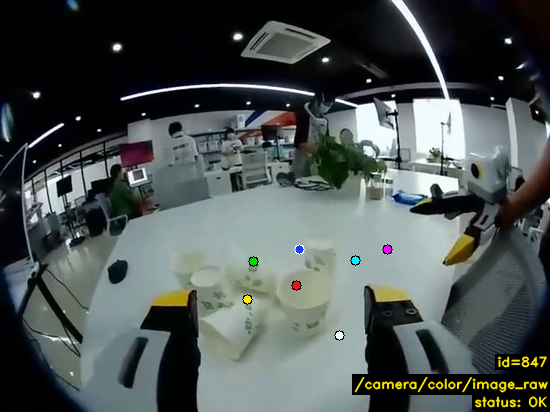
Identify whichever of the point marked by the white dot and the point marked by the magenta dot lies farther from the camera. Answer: the point marked by the magenta dot
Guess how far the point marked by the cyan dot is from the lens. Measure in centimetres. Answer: 37.8 cm
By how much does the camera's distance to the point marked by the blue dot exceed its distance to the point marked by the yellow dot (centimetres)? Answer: 22.8 cm
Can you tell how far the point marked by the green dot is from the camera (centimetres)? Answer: 31.4 cm
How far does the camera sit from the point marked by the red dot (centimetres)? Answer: 22.5 cm
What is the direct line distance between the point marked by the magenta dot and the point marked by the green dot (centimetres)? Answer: 32.9 cm
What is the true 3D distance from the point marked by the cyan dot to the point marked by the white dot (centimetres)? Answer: 20.3 cm
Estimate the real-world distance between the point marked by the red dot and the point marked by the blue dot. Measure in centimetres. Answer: 23.6 cm
